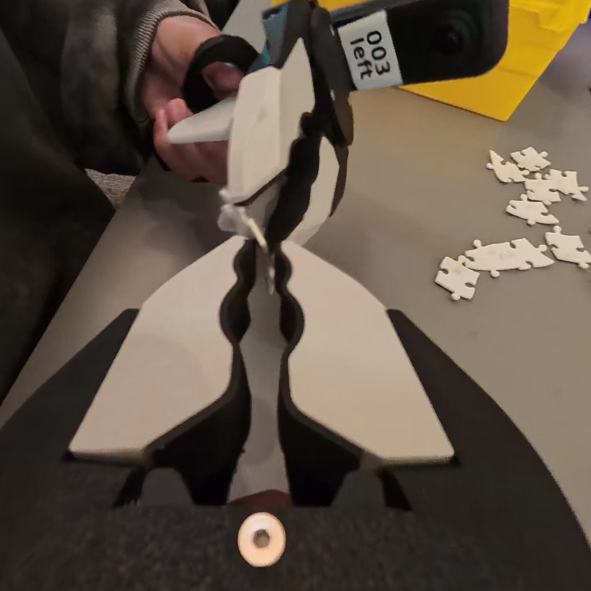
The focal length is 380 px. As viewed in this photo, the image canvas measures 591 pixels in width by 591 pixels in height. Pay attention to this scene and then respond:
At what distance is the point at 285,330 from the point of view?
0.107m

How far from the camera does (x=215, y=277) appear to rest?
0.104 metres

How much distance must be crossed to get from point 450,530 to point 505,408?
21.5 cm

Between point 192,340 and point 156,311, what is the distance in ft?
0.047

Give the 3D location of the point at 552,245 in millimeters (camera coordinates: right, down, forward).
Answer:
(202, -41, 320)

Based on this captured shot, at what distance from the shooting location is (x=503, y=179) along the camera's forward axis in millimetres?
359

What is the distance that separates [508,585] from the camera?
50mm

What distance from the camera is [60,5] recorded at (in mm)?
244

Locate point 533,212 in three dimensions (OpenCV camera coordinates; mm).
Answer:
(199, -72, 338)

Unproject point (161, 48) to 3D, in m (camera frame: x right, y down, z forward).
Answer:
(-0.083, -0.151, 0.219)

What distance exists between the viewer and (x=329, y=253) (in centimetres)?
29.3

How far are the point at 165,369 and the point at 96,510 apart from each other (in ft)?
0.088

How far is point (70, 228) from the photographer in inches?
10.60

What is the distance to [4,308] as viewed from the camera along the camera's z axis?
0.208 m

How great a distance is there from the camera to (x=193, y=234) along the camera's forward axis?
0.946ft

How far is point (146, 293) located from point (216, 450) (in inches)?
8.17
